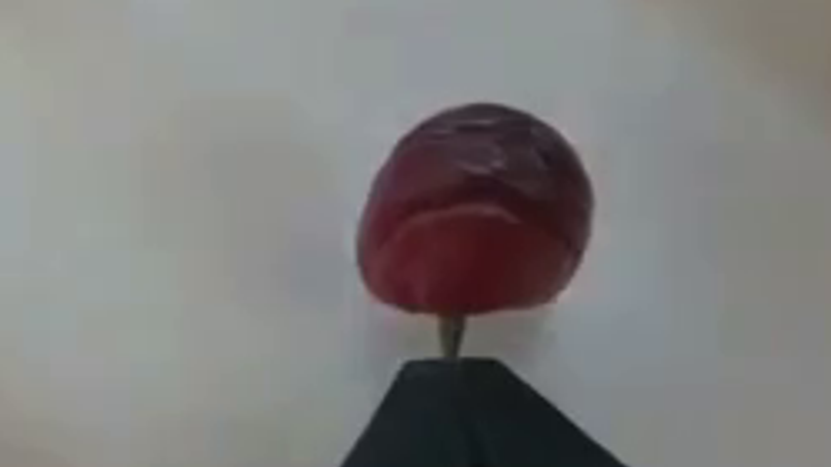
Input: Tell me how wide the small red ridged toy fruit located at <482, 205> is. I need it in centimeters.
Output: Around 2.3 centimetres, I'd say.
